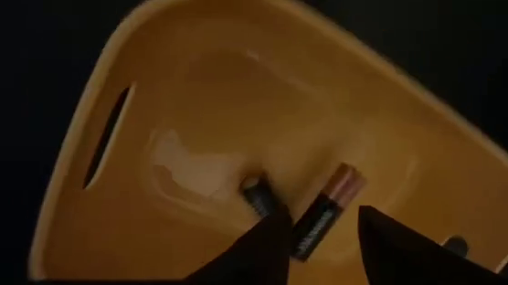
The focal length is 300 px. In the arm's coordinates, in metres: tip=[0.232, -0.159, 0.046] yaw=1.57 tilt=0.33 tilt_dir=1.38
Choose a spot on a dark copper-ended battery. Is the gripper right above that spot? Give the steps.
Dark copper-ended battery: at (344, 184)
Going straight down, the gripper lands at: (289, 176)
Offset right in the image ≈ 0.019 m
Offset up in the image ≈ 0.003 m
Image right, in the arm's axes = (cos(yaw), sin(yaw)) = (cos(1.57), sin(1.57)) = (0.001, 1.000)
Image up, in the arm's axes = (-sin(yaw), cos(yaw)) = (-1.000, 0.001)
Move = offset right × image right + offset up × image up = 0.019 × (0.001, 1.000) + 0.003 × (-1.000, 0.001) = (-0.003, 0.019) m
Goal = tip + move = (0.232, -0.159) + (-0.003, 0.019) = (0.229, -0.140) m
Length of the move = √((-0.003)² + 0.019²) = 0.019 m
Lined up (within 0.02 m)? 0.019 < 0.02, so yes
